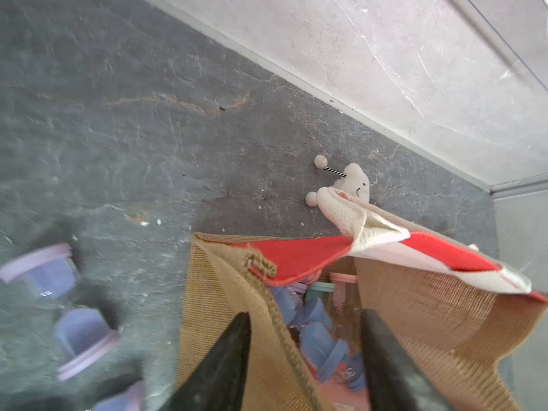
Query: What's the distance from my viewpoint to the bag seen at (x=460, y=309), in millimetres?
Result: 190 mm
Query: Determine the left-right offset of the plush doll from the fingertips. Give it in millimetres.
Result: 77 mm right
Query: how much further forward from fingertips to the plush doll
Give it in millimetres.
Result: 280 mm
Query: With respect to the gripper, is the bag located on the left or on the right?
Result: right
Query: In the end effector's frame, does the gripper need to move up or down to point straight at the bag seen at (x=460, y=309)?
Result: down
